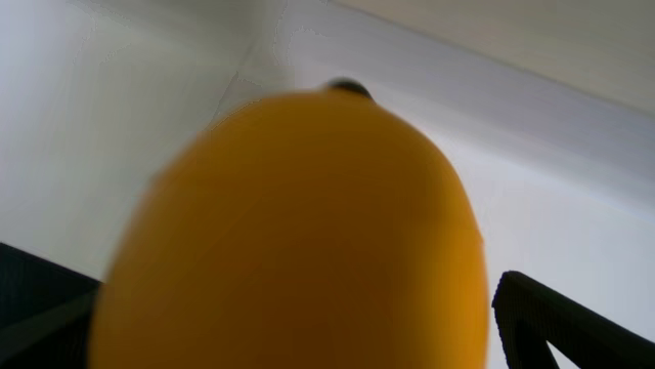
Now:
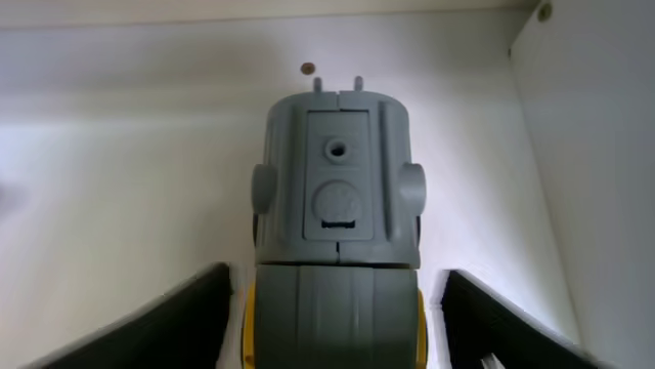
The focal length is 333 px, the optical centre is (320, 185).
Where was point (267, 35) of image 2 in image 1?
[637, 125]
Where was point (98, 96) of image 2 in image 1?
[486, 125]
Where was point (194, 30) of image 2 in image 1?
[572, 94]
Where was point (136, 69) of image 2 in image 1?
[519, 111]
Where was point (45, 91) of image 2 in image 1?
[440, 101]
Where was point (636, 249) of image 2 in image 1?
out of view
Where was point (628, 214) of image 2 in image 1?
out of view
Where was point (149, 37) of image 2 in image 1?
[532, 85]
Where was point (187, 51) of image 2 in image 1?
[565, 113]
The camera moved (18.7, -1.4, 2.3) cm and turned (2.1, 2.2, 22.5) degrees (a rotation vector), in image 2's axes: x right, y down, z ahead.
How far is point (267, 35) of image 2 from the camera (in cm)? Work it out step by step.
Same point in image 1: (637, 125)
Lens distortion: small
With the camera's turn undone = (637, 125) rotated by (-2.1, -2.2, -22.5) degrees = (568, 30)
Parallax in x = 568 − 267 = 301 px
Pixels from centre = 568 − 320 = 248 px
Depth = (focal length × move right − pixels from centre × move ahead) ÷ parallax = (333 × 18.7 − 248 × 2.3) ÷ 301 = (6227.1 − 570.4) ÷ 301 = 5656.7 ÷ 301 = 18.8 cm
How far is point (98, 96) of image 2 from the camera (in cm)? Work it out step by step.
Same point in image 1: (486, 125)
Lens distortion: small
With the camera's turn undone = (486, 125) rotated by (-2.1, -2.2, -22.5) degrees = (437, 83)
Parallax in x = 437 − 98 = 339 px
Pixels from centre = 437 − 320 = 117 px
Depth = (focal length × move right − pixels from centre × move ahead) ÷ parallax = (333 × 18.7 − 117 × 2.3) ÷ 339 = (6227.1 − 269.1) ÷ 339 = 5958 ÷ 339 = 17.6 cm
